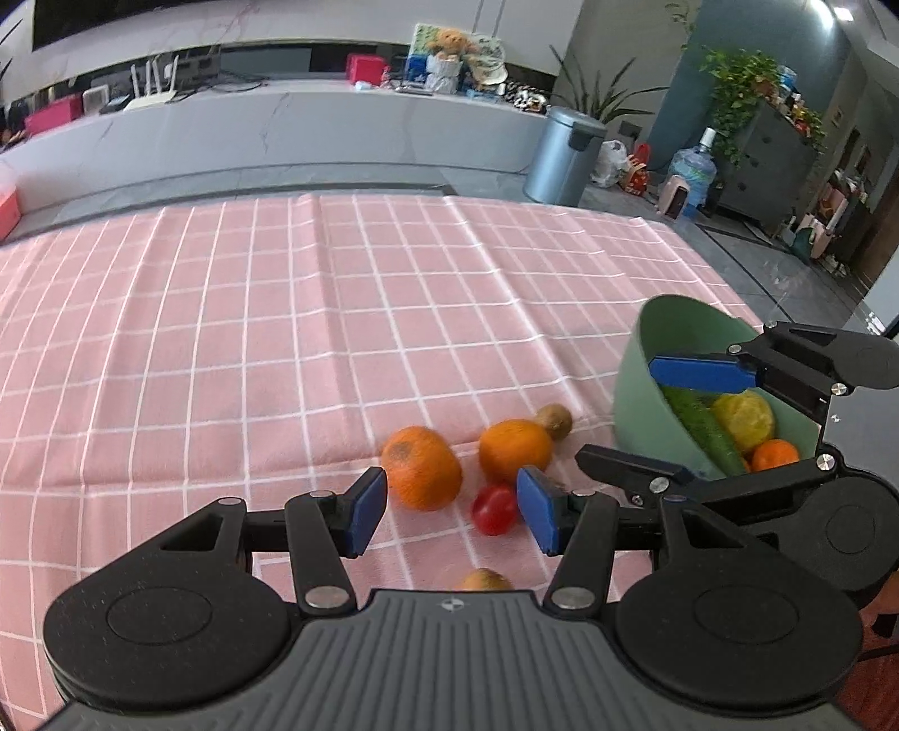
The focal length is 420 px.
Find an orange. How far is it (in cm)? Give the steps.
Pixel: (420, 463)
Endpoints: (408, 427), (435, 509)
Span in pixels = √((435 − 408)² + (509 − 427)²) = 86 px
Real span ≈ 4.5 cm
Distance from the camera = focal length × real span ÷ span in pixels = 420 × 4.5 ÷ 86 = 22.0 cm
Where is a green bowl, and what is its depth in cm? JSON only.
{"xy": [672, 323], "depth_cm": 31.5}
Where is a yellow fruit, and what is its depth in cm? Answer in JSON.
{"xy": [747, 417], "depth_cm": 26.6}
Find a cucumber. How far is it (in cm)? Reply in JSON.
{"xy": [691, 412], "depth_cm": 26.3}
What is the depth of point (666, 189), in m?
1.86
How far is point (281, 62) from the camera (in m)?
1.23
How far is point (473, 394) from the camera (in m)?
0.29
